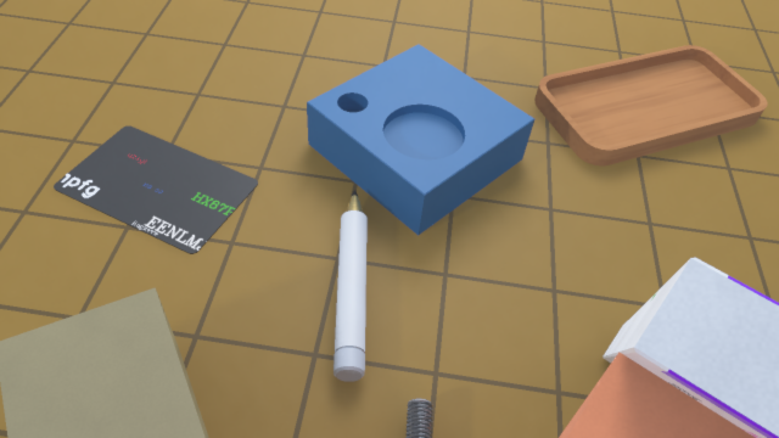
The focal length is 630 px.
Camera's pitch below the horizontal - 50°
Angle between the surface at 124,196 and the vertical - 90°
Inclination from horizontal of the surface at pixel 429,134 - 0°
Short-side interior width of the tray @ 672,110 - 6 cm
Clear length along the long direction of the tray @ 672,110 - 12 cm
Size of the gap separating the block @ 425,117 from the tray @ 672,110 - 3 cm
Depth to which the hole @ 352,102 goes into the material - 1 cm
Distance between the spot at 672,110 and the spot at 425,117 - 16 cm
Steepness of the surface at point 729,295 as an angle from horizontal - 34°
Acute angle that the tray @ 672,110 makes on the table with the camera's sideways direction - 22°
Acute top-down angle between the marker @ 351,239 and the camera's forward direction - 5°
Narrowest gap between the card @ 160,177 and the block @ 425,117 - 4 cm
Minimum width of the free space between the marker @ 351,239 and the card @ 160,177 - 5 cm
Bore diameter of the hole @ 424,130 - 4 cm
